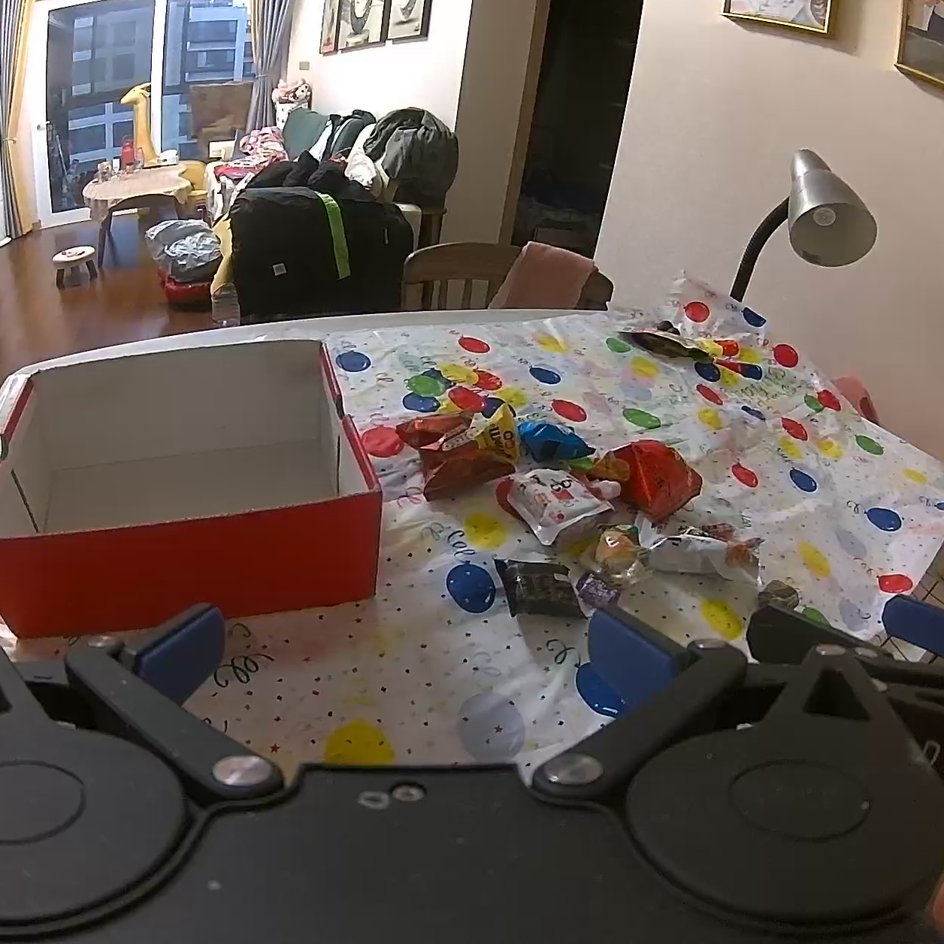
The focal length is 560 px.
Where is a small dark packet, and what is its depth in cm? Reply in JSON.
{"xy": [536, 589], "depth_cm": 39.8}
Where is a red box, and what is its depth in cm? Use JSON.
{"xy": [152, 484], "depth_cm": 47.4}
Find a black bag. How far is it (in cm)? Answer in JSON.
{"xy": [294, 270], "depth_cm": 195.9}
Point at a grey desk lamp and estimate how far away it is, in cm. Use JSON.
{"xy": [833, 229], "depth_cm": 56.8}
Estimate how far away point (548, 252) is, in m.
1.082
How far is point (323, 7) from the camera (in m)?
3.116
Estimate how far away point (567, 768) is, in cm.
6.0
